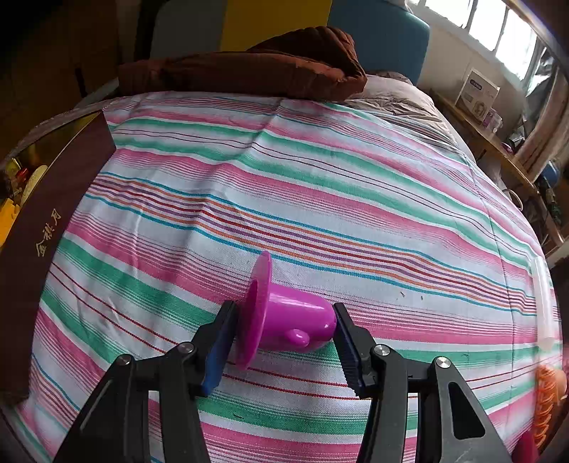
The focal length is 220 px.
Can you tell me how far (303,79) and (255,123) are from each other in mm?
100

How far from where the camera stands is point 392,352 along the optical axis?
7.2 centimetres

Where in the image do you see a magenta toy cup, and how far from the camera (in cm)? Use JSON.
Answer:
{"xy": [284, 321], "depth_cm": 8.7}

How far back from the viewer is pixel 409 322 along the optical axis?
0.126m

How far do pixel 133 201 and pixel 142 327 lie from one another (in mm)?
102

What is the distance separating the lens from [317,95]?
245mm

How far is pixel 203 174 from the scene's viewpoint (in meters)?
0.168

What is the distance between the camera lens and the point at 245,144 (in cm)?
19.4

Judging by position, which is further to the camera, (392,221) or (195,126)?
(195,126)

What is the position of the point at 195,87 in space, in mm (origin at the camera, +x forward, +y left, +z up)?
(258, 140, 257)

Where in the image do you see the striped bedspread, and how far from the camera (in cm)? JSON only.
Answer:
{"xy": [355, 199], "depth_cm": 17.5}

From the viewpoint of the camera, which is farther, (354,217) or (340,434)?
(354,217)

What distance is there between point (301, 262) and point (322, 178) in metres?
0.084

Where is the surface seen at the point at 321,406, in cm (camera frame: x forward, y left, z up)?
(9.5, -2.1, -8.5)

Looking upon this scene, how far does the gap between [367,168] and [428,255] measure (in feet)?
0.340

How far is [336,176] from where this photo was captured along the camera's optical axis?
0.186 metres

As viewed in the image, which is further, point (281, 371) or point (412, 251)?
point (412, 251)

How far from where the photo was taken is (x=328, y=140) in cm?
21.6

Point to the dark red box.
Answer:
(53, 214)

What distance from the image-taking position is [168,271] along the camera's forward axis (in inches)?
4.85
